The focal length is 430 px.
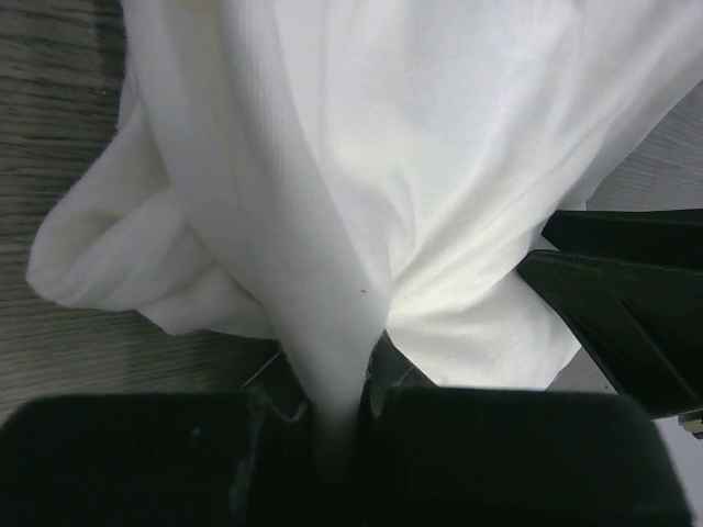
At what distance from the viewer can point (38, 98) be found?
0.271 feet

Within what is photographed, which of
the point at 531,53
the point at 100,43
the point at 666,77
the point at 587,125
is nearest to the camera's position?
the point at 100,43

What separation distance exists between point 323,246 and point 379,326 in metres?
0.032

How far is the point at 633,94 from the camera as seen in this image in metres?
0.208

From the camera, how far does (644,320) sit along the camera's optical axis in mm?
166

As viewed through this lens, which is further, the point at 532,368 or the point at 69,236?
the point at 532,368

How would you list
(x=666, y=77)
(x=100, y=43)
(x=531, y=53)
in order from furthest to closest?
1. (x=666, y=77)
2. (x=531, y=53)
3. (x=100, y=43)

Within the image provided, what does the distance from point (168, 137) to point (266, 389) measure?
54 millimetres

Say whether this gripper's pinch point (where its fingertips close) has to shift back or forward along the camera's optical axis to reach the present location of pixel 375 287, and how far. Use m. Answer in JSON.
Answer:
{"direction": "back", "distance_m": 0.030}

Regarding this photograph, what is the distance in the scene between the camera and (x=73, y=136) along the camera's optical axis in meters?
0.088

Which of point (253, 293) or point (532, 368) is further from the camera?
point (532, 368)

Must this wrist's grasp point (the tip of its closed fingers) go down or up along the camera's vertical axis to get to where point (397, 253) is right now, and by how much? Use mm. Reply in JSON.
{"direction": "up", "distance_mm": 22}

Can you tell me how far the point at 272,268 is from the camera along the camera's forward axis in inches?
3.84

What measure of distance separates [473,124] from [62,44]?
11.6 cm

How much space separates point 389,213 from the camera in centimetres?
12.9

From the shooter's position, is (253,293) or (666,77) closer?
(253,293)

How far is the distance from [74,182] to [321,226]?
5.4cm

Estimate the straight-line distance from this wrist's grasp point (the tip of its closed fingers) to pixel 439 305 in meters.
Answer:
0.038

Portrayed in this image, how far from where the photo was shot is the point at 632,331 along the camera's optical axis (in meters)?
0.170

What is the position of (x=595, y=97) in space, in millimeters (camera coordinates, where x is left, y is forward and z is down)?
(-107, 188, -75)

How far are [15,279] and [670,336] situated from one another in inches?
8.22

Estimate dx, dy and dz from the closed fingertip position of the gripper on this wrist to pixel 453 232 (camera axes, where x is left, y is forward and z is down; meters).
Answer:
(-0.038, 0.002, -0.030)

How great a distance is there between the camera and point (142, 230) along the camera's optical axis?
0.301 feet

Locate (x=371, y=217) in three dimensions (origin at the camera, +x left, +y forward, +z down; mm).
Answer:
(-5, 122, -14)

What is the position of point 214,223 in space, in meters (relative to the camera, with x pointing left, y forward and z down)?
(0.031, 0.095, -0.009)

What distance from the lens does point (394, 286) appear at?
14.2 centimetres

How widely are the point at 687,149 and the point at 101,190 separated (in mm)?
382
